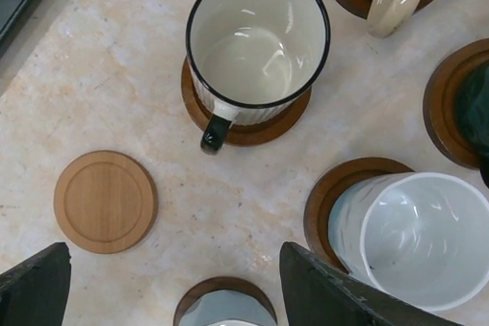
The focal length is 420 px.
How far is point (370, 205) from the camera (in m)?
0.262
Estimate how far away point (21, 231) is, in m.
0.373
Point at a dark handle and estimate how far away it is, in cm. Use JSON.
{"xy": [215, 134], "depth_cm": 26.6}
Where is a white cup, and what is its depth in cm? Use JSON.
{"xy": [414, 230], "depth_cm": 34.9}
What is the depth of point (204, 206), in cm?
36.4
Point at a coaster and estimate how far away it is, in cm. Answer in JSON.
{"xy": [105, 201], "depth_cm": 36.2}
